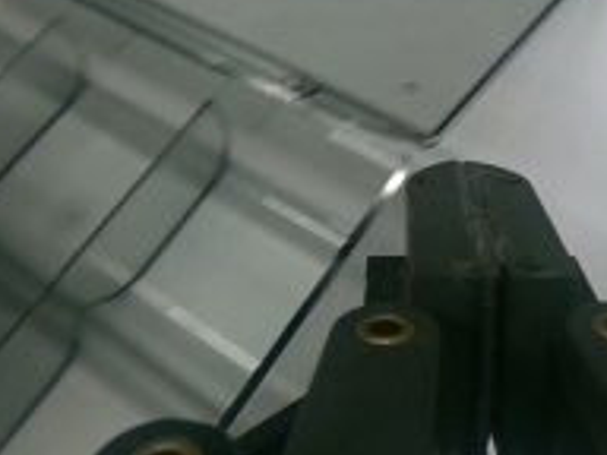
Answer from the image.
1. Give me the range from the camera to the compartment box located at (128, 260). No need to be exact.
19 cm
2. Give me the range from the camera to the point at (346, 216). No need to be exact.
18 cm
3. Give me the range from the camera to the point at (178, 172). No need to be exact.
20 cm
